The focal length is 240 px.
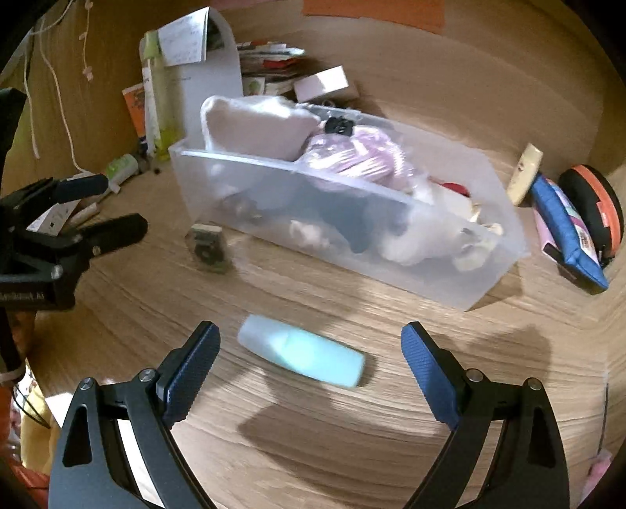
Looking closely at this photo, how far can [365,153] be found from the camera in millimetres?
127

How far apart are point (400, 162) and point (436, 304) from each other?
0.339 ft

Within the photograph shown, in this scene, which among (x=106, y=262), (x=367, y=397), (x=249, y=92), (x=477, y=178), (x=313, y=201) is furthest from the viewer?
(x=249, y=92)

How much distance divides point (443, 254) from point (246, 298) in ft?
0.422

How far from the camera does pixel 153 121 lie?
25.7 centimetres

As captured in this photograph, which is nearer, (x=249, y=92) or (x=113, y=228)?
(x=113, y=228)

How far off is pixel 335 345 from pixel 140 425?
0.346ft

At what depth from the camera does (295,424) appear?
0.107m

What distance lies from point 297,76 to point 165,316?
1.087 ft

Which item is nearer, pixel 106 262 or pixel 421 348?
pixel 421 348

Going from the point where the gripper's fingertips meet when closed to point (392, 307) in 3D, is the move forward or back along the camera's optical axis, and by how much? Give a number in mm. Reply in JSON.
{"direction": "forward", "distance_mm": 29}

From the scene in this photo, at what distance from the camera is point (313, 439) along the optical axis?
0.334 feet

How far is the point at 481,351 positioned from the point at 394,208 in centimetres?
12.2

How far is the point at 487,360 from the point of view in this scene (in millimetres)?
126

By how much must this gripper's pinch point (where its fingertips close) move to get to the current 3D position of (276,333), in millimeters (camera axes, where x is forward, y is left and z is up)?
(0, 19, -4)

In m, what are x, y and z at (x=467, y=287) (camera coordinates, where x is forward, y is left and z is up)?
(0.136, -0.106, -0.018)

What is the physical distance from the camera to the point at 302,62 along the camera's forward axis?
25.2cm

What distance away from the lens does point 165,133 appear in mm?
279

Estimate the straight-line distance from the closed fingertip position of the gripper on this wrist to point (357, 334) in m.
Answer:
0.034

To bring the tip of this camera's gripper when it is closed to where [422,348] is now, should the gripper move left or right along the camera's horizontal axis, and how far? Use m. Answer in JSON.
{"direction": "right", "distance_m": 0.046}

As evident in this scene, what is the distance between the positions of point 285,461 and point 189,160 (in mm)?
203

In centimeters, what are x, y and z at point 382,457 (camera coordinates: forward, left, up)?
(9.3, -3.9, -10.5)

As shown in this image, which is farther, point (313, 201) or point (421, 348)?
point (313, 201)

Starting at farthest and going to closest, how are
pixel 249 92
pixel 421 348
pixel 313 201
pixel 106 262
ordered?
pixel 249 92 > pixel 106 262 > pixel 313 201 > pixel 421 348

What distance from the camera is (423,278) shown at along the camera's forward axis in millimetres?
149

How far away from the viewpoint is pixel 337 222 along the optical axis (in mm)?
148

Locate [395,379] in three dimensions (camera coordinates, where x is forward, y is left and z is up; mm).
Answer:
(124, -51, -70)
